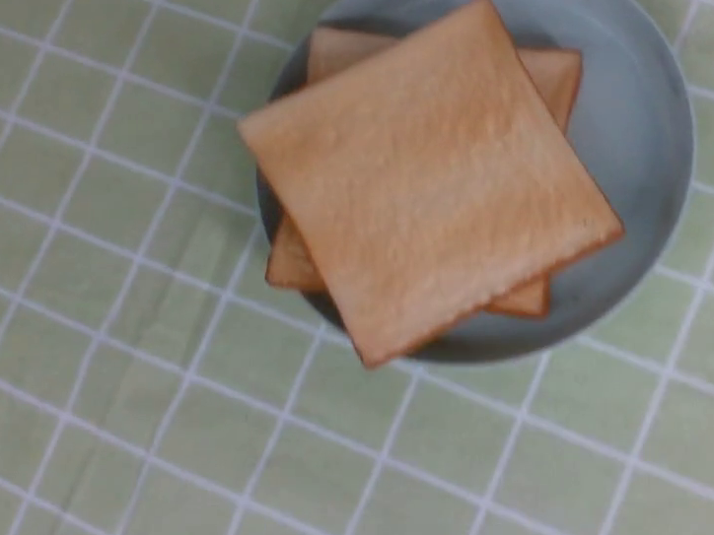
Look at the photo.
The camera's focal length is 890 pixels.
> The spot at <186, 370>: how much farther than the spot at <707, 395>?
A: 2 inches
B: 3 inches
B
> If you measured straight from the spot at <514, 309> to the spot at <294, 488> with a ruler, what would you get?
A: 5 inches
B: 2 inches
A
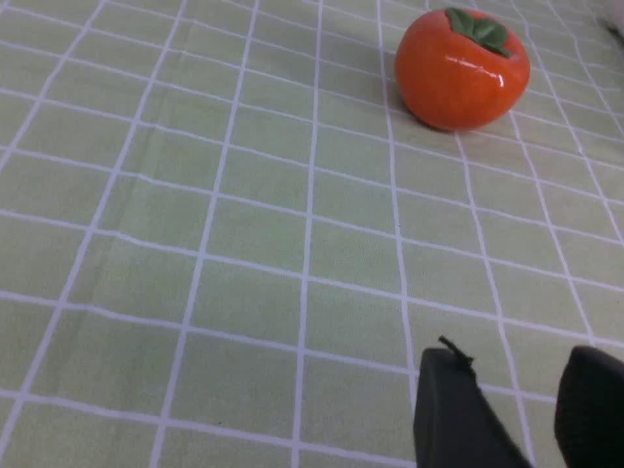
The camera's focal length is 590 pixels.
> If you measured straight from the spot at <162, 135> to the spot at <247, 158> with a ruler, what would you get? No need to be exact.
2 inches
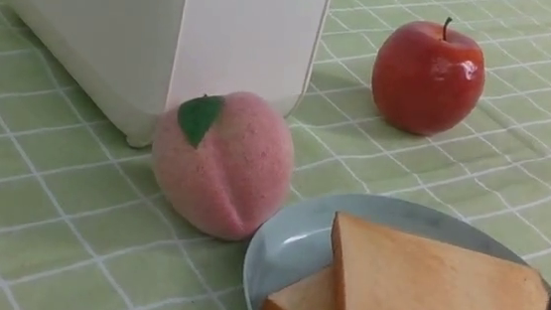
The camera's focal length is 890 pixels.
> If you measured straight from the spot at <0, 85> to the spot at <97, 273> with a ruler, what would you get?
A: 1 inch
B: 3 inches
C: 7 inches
C
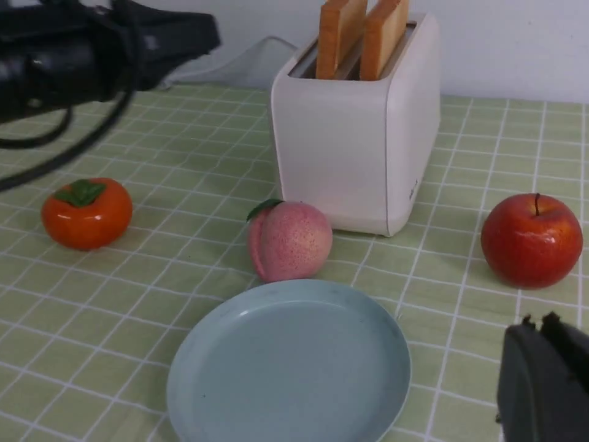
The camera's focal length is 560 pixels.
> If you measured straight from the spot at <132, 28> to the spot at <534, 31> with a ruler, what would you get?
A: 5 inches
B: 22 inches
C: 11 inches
B
